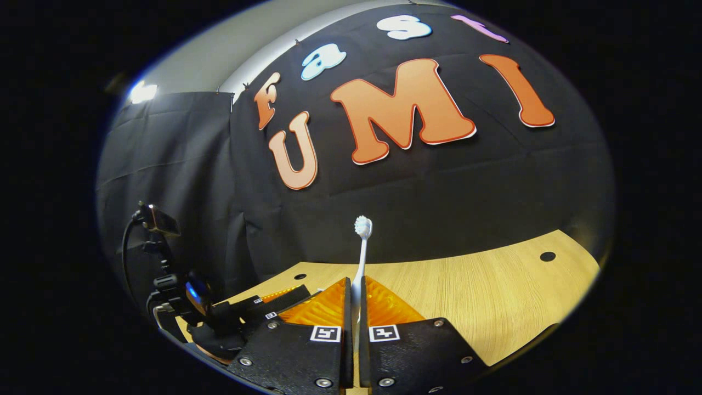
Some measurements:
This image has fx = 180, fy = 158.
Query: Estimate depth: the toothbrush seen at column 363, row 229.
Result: About 6.9 in
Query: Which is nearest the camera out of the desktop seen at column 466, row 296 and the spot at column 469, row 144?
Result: The desktop seen at column 466, row 296
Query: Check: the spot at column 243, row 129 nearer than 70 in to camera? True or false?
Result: True
